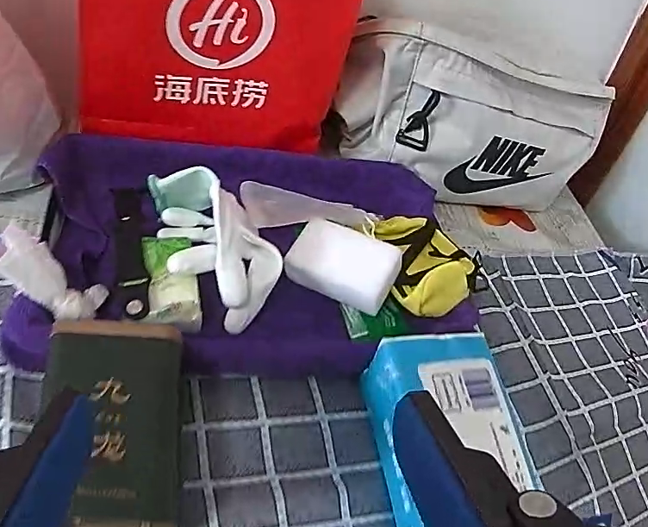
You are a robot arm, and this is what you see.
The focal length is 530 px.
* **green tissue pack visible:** Y
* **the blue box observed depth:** 34.3 centimeters
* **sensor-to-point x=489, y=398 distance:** 34.6 centimeters
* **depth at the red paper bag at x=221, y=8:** 37.6 centimeters
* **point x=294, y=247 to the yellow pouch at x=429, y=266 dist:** 11.3 centimeters
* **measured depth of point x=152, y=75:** 40.7 centimeters
